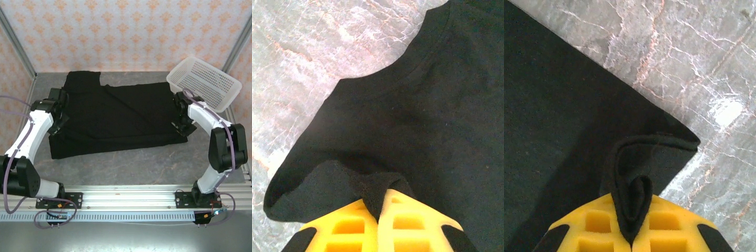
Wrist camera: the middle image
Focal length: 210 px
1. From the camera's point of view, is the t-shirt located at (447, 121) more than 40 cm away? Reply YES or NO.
NO
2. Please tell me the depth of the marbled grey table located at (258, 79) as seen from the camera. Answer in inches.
Roughly 8.9 in from the viewpoint.
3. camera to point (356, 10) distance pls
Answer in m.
It's about 0.226 m away.
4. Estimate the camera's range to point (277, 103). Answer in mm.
Approximately 227 mm.
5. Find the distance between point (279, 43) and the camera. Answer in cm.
Approximately 22.5 cm.
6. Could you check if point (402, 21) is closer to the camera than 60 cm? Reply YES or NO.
YES
